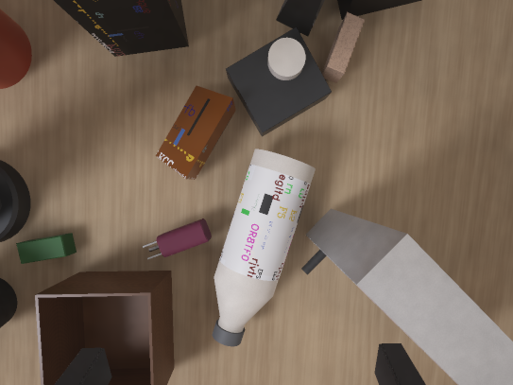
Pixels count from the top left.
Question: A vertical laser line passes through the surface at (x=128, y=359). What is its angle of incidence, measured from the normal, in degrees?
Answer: 0

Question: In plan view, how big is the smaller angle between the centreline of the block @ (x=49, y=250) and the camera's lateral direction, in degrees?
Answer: 10

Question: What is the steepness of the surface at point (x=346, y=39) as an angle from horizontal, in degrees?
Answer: 0

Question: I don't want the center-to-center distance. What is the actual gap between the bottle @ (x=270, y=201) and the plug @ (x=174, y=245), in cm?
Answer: 1.6

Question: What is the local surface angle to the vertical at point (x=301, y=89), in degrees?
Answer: 90

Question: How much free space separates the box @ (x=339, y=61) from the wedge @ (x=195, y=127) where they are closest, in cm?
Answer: 9.4

